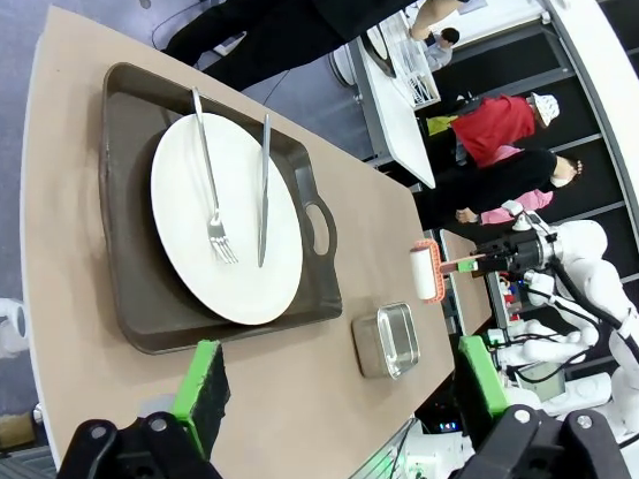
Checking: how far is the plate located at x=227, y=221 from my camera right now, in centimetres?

Maybe 48.1 centimetres.

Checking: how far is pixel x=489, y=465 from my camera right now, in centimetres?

Maybe 7.8 centimetres.

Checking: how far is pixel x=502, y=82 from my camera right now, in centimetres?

Maybe 405.7 centimetres.

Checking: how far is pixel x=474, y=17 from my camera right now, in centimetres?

Maybe 397.7 centimetres.

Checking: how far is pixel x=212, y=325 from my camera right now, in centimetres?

Maybe 42.7 centimetres.

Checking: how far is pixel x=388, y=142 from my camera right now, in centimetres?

Maybe 134.0 centimetres.

